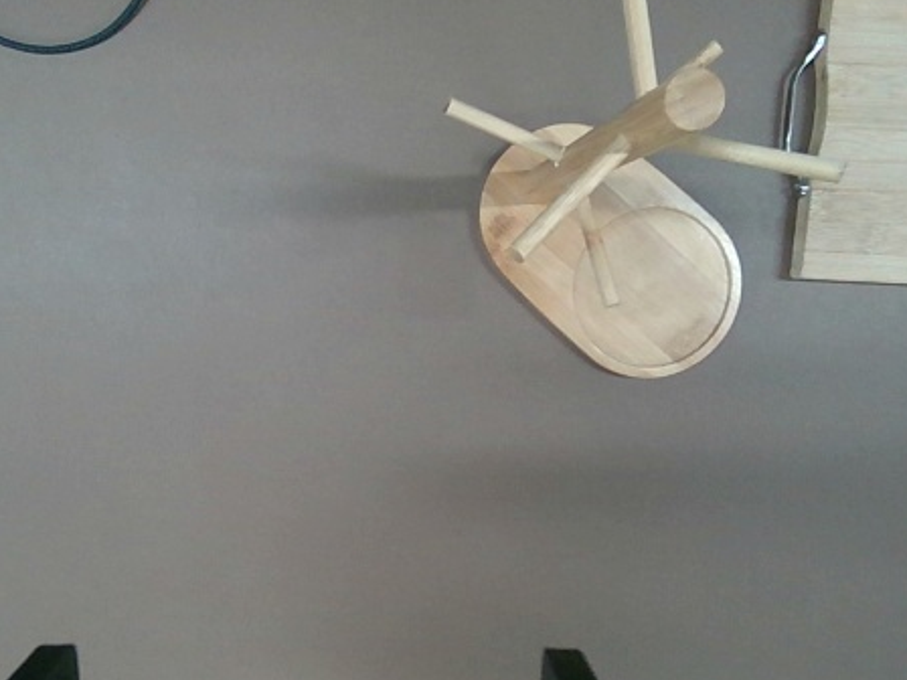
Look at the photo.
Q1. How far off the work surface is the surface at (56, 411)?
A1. 0.0 cm.

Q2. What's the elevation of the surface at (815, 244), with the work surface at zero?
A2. 1.7 cm.

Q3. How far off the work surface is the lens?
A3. 60.9 cm.

